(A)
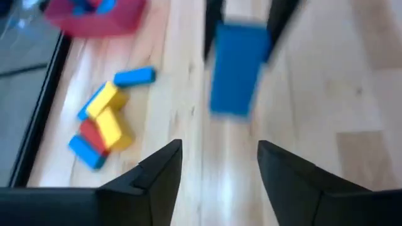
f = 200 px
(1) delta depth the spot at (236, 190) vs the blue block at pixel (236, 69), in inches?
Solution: 5.0
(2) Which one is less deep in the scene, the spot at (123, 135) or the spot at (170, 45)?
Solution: spot at (123, 135)
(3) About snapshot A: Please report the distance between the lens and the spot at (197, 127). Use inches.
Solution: 11.6
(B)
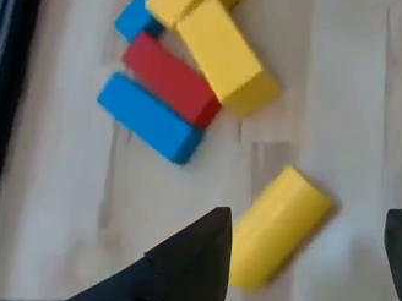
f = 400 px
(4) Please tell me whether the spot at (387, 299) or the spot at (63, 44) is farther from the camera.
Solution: spot at (63, 44)
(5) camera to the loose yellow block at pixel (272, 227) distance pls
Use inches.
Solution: 7.3
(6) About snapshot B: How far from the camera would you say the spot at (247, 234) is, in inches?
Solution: 7.5
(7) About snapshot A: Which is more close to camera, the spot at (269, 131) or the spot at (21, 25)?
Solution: spot at (269, 131)
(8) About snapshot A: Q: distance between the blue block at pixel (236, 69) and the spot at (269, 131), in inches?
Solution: 6.3
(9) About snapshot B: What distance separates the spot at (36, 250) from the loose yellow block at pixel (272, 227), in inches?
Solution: 7.1
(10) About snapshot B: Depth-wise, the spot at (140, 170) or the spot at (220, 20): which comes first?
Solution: spot at (220, 20)
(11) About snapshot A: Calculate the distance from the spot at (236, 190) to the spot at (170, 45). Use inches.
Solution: 10.5
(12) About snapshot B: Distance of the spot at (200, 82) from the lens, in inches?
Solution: 9.4
